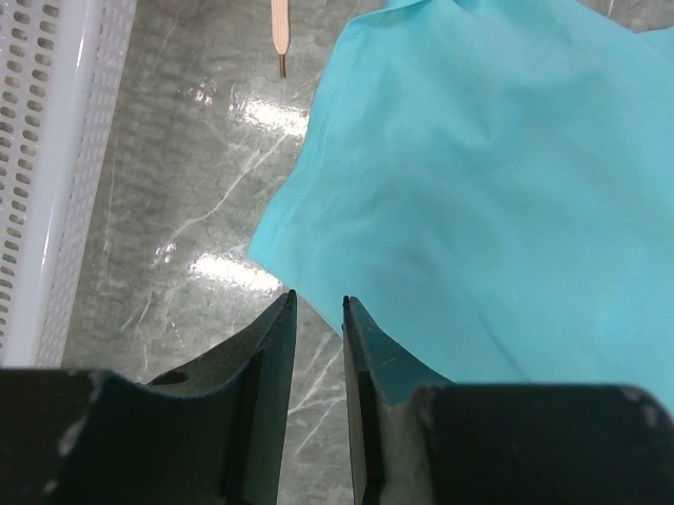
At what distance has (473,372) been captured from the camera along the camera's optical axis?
29.4 centimetres

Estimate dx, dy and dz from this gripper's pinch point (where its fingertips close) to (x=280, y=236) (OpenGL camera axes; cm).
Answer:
(-3.0, 3.0, -12.4)

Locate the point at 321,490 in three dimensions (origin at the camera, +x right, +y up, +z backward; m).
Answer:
(-0.011, -0.189, -0.327)

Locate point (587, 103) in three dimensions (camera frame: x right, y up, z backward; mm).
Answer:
(153, 92, -248)

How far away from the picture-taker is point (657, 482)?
29mm

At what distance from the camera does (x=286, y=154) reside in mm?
267

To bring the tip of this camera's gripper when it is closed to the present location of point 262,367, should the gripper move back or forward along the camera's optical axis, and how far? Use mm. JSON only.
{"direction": "back", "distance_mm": 59}

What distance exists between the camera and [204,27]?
0.819 feet

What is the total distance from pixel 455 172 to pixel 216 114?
0.156m

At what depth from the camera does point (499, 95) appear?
0.243 metres

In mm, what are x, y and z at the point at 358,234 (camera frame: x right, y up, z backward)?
(15, 14, -277)

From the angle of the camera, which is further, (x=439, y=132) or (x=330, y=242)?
(x=330, y=242)

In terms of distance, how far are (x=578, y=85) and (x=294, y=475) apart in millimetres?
338

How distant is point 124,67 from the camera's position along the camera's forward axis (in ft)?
0.837

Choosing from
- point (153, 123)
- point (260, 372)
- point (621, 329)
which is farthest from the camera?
point (621, 329)

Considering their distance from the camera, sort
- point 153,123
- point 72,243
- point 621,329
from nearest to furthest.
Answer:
point 72,243 → point 153,123 → point 621,329

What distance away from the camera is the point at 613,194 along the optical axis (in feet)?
0.877

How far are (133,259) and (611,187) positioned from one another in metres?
0.324

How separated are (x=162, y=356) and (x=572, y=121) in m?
0.318

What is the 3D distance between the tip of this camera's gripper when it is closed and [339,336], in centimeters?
15.1

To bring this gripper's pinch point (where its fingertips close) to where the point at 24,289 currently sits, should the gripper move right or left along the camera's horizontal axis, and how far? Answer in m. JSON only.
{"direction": "left", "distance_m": 0.129}

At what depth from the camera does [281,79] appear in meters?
0.256

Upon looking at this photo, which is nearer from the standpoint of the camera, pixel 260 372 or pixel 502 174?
pixel 260 372

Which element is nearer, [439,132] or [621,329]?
[439,132]

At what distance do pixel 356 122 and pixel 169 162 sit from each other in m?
0.124

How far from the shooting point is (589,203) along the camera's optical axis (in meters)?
0.270

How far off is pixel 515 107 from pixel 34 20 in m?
0.293
